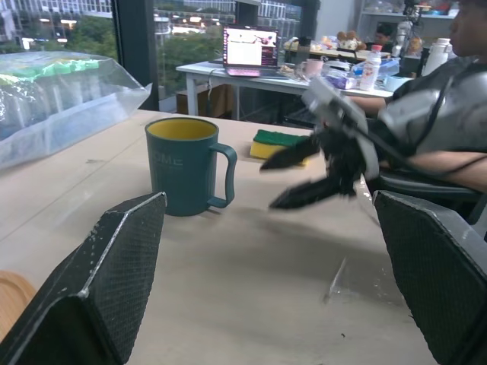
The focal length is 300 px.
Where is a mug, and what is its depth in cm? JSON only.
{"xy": [183, 146], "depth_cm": 29.6}
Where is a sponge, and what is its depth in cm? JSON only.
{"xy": [268, 144], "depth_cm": 47.5}
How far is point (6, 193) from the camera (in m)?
0.36
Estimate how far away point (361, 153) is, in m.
0.27
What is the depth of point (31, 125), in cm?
40.0
